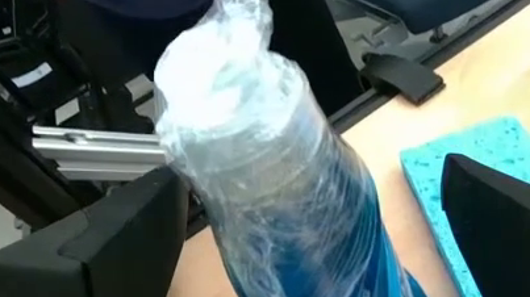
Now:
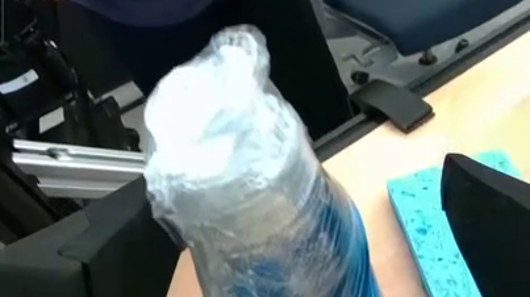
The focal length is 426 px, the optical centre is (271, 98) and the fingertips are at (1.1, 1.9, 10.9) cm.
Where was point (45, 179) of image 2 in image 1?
[65, 163]
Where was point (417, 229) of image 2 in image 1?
[431, 197]
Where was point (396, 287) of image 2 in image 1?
[411, 252]
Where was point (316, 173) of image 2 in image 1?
[324, 130]
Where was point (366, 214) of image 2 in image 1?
[379, 183]
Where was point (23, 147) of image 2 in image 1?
[42, 133]
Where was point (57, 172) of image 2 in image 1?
[76, 156]
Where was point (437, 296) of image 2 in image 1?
[452, 260]
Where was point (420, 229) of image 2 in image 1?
[434, 197]
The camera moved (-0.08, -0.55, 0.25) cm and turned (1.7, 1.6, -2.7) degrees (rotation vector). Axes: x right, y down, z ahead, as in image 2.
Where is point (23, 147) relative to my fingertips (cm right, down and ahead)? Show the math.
In image 1: (42, 133)
Lens distortion: small
With the camera's turn undone = (42, 133) rotated by (-1.7, -1.6, 2.7) degrees = (24, 135)
Disparity in y = 135 - 147 = -12 px
Pixels from centre = 135 - 98 = 37 px
Depth = (focal length * move down - pixels from centre * move ahead) / disparity = (426 * (-0.55) - 37 * 0.25) / (-12) = (-234.3 - 9.25) / (-12) = -243.55 / (-12) = 20.3 cm
Right of the camera = (x - centre x) * depth / focal length = (23 - 271) * 20.3 / 426 = -11.8 cm
Down from the camera = (y - centre y) * depth / focal length = (147 - 98) * 20.3 / 426 = 2.3 cm
Offset = (right, down, depth) - fingertips = (-11.8, 2.3, 20.3) - (1.1, 1.9, 10.9) = (-12.9, 0.4, 9.4) cm
Is that point where the fingertips would close? no
